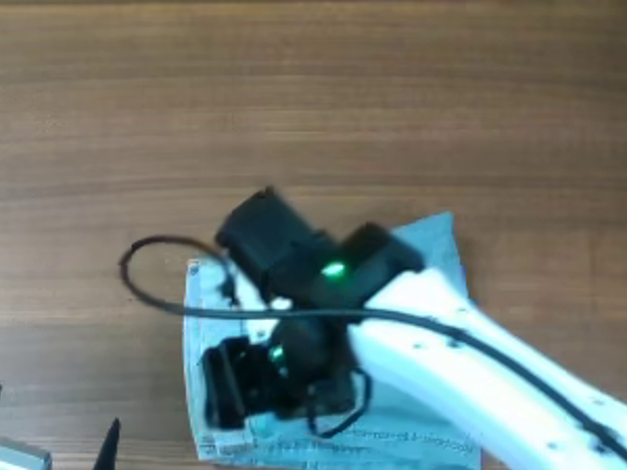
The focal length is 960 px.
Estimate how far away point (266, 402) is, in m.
0.713
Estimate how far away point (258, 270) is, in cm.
65.0
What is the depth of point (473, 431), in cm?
52.8
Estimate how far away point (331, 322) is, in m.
0.570
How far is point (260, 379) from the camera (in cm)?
71.9
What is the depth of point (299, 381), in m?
0.689
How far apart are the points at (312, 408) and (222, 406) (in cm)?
6.9
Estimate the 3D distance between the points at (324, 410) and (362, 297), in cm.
20.6
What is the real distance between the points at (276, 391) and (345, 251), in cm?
16.7
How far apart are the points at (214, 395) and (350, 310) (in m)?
0.206
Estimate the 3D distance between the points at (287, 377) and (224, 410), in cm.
6.5
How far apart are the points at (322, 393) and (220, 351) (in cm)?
8.5
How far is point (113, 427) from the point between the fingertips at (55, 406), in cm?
5.1
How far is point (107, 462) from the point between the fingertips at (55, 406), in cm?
7.0
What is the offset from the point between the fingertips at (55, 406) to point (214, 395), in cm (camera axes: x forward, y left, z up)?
-2.2, -12.5, 0.9
